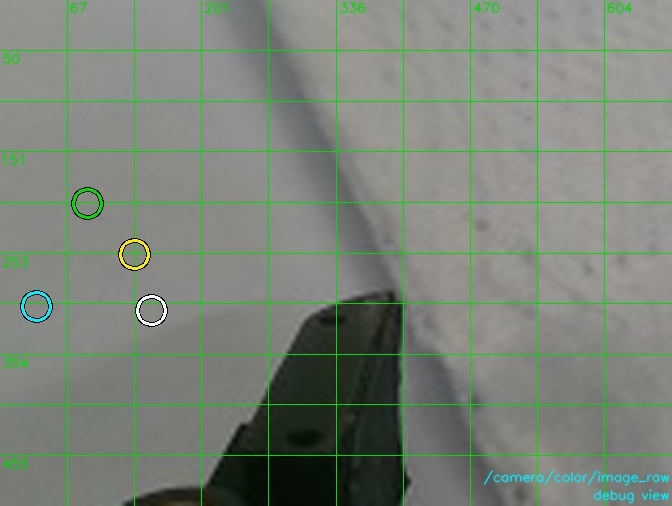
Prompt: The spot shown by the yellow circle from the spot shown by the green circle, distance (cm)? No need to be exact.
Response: 1 cm

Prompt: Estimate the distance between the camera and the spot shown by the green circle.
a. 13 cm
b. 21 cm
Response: a

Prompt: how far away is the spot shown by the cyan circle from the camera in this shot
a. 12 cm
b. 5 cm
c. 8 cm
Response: a

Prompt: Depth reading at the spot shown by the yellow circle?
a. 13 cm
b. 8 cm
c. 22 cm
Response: a

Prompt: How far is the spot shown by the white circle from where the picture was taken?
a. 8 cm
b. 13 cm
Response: b

